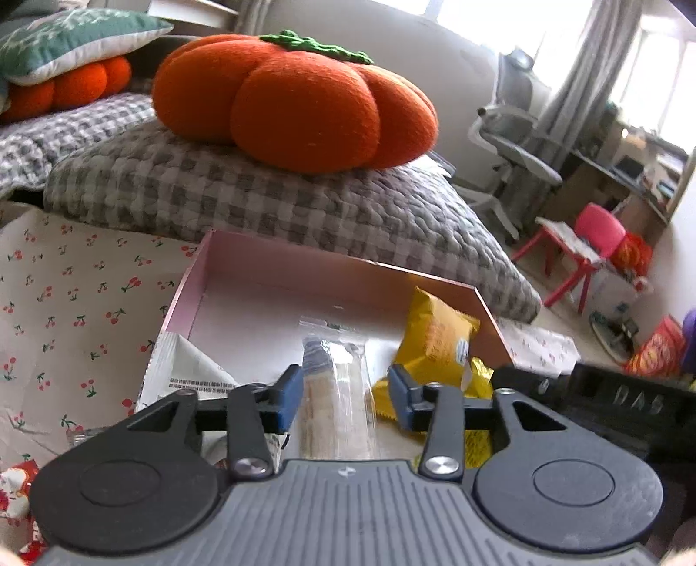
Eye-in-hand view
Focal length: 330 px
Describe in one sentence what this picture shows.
A black gripper is in front of an open box holding wrapped packets, with a pumpkin-shaped cushion on checked fabric behind it and chairs near a bright window.
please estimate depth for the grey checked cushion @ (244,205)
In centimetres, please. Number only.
28.6
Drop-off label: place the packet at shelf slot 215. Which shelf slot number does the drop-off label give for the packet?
Slot 215
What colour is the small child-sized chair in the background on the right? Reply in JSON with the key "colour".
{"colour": "pink"}
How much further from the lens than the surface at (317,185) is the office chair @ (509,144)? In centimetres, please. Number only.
109.2
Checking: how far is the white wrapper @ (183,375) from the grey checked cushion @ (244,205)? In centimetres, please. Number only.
19.2
